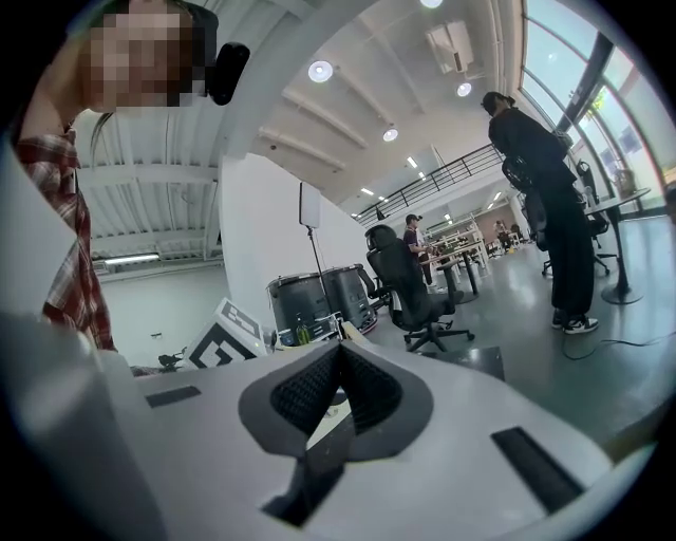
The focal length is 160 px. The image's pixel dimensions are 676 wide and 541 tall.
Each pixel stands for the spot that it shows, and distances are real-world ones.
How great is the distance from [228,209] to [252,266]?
1.802 feet

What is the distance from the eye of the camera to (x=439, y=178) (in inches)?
195.77

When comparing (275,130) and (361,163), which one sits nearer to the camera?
(275,130)

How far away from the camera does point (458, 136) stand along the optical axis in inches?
157.81

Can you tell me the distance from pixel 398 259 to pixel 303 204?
3.002 ft

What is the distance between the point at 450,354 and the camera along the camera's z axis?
1.150ft

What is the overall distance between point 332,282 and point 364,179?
6.49 m

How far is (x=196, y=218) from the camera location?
2.25 m

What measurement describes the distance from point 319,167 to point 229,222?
661.8cm

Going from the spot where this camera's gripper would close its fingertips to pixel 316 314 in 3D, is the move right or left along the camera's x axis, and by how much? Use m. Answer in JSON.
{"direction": "left", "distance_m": 0.255}

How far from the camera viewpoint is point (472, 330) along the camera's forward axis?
124.0 cm

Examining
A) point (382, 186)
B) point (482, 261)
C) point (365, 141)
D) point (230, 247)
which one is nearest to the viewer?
point (230, 247)

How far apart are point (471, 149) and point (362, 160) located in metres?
4.50

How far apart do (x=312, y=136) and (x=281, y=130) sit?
1182mm

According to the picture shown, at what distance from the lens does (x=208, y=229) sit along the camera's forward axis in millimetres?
2375

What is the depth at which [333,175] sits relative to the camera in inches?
281.26

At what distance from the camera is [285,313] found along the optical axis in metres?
1.53

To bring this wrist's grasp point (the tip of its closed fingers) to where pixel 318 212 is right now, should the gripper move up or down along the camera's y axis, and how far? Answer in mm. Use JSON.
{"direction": "up", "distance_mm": 584}

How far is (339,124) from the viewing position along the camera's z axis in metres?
4.55

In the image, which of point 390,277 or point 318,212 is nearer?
point 390,277

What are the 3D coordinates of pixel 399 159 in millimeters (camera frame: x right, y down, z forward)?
(2613, -4749, 6039)

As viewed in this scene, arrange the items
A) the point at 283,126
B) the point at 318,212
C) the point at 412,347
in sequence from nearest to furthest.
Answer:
the point at 412,347
the point at 318,212
the point at 283,126

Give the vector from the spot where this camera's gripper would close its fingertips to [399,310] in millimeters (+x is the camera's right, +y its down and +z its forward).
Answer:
(466, 285, 1065)

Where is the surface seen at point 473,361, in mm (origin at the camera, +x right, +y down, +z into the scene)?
(316, 227, 280)

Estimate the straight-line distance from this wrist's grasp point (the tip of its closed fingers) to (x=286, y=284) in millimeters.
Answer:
1617

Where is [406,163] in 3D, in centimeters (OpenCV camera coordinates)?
(307.8, -485.4, 643.3)

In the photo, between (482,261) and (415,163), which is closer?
(482,261)
